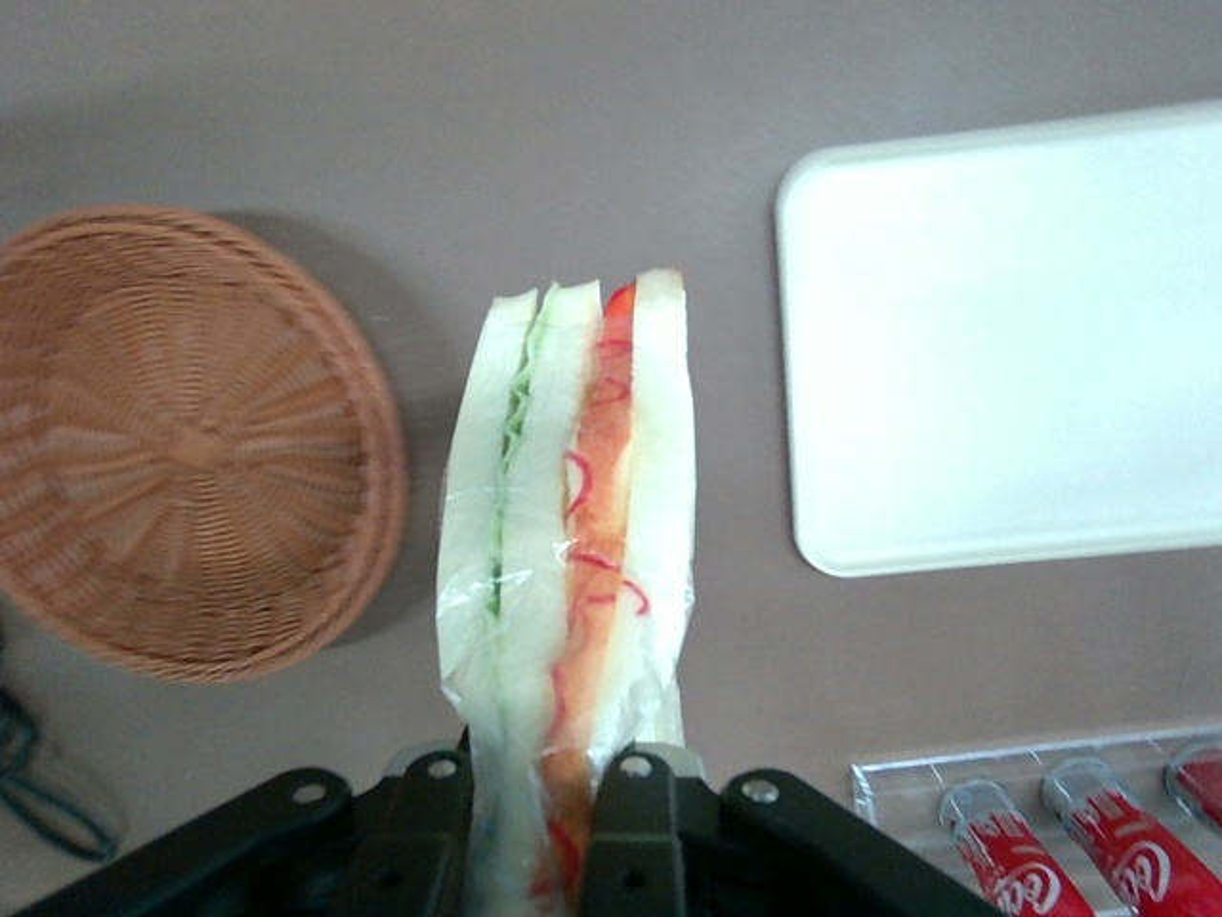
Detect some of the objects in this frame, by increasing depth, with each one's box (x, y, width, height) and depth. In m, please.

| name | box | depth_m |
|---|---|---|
| white tray | [777, 105, 445, 472] | 0.460 |
| red Coca-Cola can | [1043, 757, 179, 160] | 0.466 |
| red Coca-Cola can | [939, 779, 155, 138] | 0.477 |
| brown wicker basket | [0, 206, 407, 476] | 0.487 |
| clear plastic tray | [852, 726, 370, 191] | 0.542 |

